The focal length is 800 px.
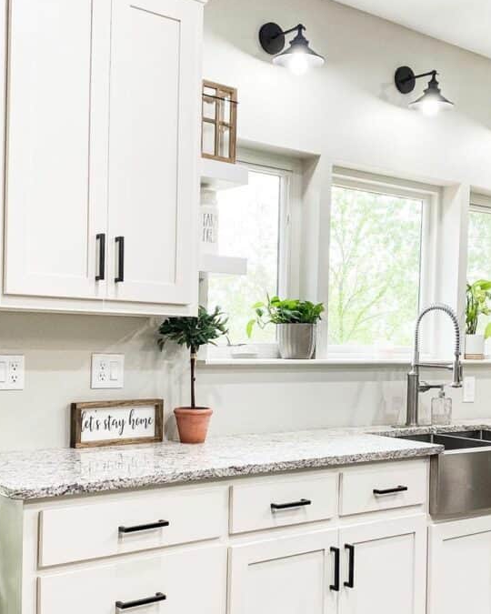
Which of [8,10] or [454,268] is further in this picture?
[454,268]

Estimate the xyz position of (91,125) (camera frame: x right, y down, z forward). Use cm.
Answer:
(-44, -52, 231)

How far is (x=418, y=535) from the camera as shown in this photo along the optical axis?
8.96ft

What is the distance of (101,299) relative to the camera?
233 cm

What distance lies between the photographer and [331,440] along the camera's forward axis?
2.86 m

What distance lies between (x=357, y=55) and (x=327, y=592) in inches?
87.8

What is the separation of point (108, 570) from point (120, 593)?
71mm

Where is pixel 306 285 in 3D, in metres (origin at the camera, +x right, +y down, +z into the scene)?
(0.25, -0.09, 3.34)

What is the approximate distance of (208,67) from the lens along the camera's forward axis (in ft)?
9.79

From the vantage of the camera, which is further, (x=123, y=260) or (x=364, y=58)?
(x=364, y=58)

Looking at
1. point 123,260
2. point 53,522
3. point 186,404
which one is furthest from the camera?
point 186,404

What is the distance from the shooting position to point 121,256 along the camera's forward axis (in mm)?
2351

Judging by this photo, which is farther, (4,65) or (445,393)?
(445,393)

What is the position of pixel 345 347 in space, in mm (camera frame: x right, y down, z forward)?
(445, 184, 3578)

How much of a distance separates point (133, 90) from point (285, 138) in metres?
0.95

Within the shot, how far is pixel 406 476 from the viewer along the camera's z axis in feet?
8.90

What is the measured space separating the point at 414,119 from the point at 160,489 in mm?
2291

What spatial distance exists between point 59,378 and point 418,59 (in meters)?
2.26

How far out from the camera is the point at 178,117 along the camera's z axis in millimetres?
2499

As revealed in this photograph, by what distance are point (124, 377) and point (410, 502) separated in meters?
1.07

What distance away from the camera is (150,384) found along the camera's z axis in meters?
2.78

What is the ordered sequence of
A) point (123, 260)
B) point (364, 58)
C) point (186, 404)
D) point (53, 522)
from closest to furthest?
point (53, 522), point (123, 260), point (186, 404), point (364, 58)

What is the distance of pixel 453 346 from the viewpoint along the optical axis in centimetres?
389
